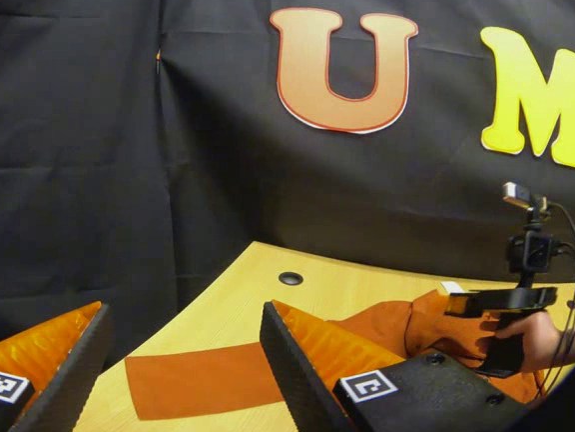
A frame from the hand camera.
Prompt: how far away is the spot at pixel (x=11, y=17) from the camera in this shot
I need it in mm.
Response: It's roughly 329 mm from the lens.

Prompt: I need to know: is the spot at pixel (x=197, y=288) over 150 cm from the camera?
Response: No.

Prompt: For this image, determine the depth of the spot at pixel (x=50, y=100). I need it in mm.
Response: Its depth is about 483 mm.

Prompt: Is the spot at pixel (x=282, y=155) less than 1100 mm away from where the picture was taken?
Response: Yes.

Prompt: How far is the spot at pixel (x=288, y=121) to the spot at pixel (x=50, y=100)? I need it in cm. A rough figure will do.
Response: They're about 54 cm apart.

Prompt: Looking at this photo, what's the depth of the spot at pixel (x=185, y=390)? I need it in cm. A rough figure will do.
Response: Approximately 36 cm.

